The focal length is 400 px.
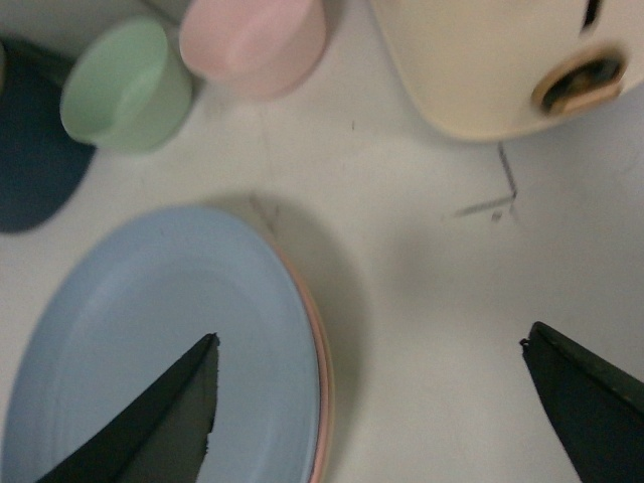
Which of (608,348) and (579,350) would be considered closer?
(579,350)

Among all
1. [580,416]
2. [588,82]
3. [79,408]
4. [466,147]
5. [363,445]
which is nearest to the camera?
[580,416]

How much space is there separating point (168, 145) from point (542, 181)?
0.286 m

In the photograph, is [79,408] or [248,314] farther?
[79,408]

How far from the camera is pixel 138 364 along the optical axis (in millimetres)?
269

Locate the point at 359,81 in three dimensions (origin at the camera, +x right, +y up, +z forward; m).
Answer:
(0.026, 0.115, 0.277)

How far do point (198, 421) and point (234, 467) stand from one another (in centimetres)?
16.0

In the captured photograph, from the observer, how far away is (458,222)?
8.47 inches

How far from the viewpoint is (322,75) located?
0.965 ft

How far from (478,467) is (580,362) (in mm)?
124

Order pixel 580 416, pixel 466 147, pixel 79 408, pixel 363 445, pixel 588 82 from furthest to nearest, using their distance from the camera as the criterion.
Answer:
1. pixel 79 408
2. pixel 466 147
3. pixel 363 445
4. pixel 588 82
5. pixel 580 416

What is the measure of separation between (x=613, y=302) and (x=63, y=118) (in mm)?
406

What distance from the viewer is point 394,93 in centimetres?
26.2

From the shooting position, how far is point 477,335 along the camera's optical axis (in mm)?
195

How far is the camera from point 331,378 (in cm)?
19.7

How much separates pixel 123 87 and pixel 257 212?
0.214 meters

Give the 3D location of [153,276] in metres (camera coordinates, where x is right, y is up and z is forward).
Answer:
(-0.122, -0.021, 0.288)

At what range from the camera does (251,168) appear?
0.293 metres

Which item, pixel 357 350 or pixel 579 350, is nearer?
pixel 579 350

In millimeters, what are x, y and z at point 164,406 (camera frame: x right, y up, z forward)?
(-28, -29, 71)

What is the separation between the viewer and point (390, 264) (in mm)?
224

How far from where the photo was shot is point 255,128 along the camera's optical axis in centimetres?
30.5

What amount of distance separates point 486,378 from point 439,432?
34 millimetres
